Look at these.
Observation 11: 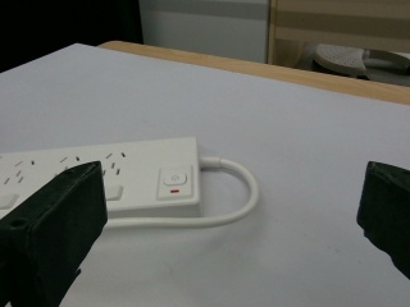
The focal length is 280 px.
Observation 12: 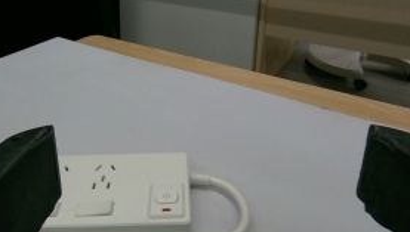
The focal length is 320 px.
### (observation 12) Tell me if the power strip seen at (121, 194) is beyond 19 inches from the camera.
no

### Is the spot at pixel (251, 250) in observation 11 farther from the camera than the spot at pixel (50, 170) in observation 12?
yes

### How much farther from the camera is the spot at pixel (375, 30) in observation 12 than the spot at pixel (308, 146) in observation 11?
41.3 inches

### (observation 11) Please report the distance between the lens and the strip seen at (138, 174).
9.4 inches

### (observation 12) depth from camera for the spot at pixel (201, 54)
67.5 inches

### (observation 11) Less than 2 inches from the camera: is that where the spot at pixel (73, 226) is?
no

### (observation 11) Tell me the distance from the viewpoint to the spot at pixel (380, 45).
48.2 inches

